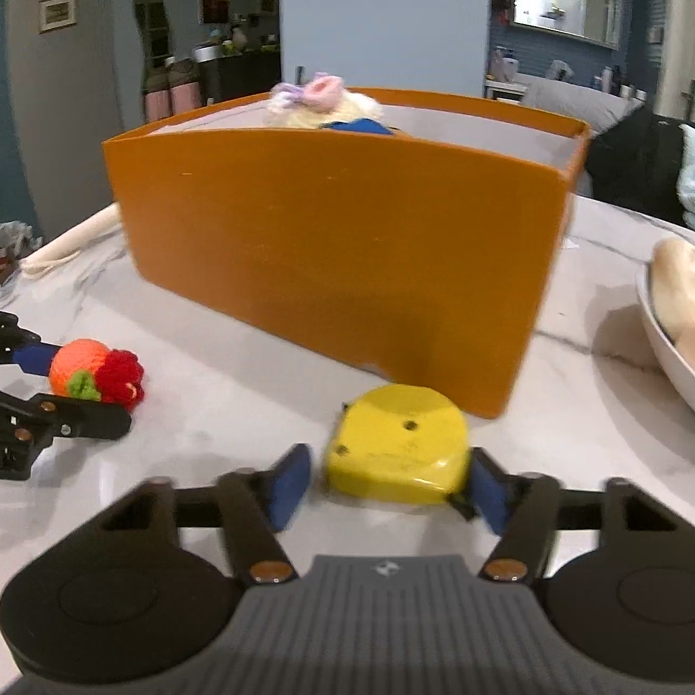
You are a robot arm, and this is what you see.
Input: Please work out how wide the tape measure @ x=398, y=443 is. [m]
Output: about 0.047 meters
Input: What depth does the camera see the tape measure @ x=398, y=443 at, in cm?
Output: about 13.3 centimeters
